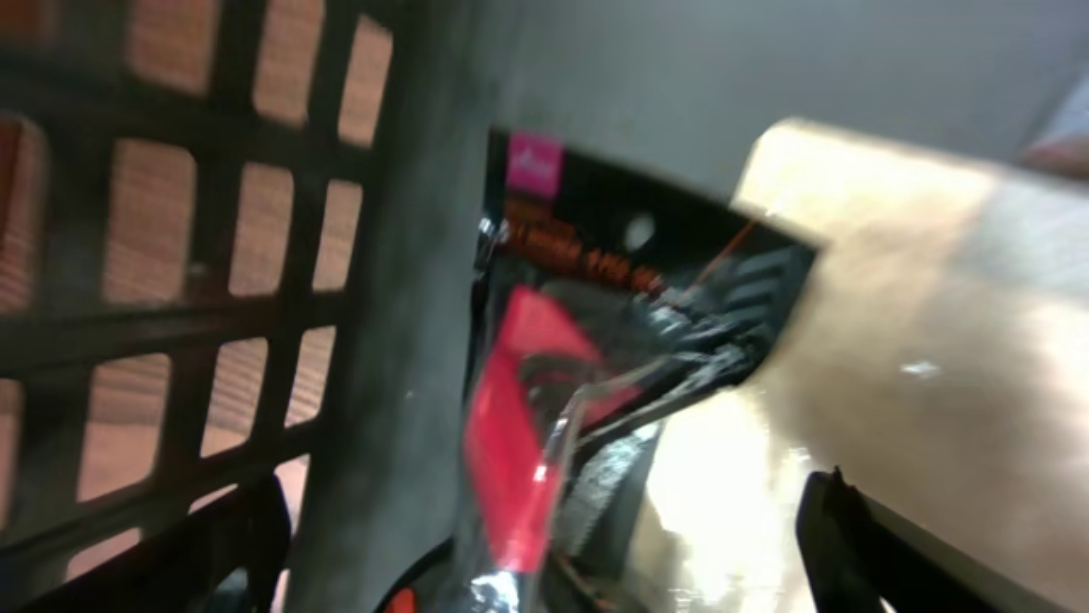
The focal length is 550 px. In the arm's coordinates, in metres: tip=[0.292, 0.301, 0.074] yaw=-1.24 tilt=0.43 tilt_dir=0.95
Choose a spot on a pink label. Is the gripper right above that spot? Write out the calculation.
Pink label: at (535, 154)
Going straight down, the gripper lands at: (574, 447)
Error right in the image ≈ -0.013 m
Error up in the image ≈ 0.066 m
Image right, in the arm's axes = (cos(yaw), sin(yaw)) = (cos(-1.24), sin(-1.24)) = (0.325, -0.946)
Image up, in the arm's axes = (-sin(yaw), cos(yaw)) = (0.946, 0.325)
Move = error right × image right + error up × image up = -0.013 × (0.325, -0.946) + 0.066 × (0.946, 0.325) = (0.058, 0.034) m
Target = tip + move = (0.292, 0.301) + (0.058, 0.034) = (0.350, 0.335) m
Length of the move = √(0.058² + 0.034²) = 0.067 m
Lined up (within 0.02 m)? 0.067 ≥ 0.02, so no
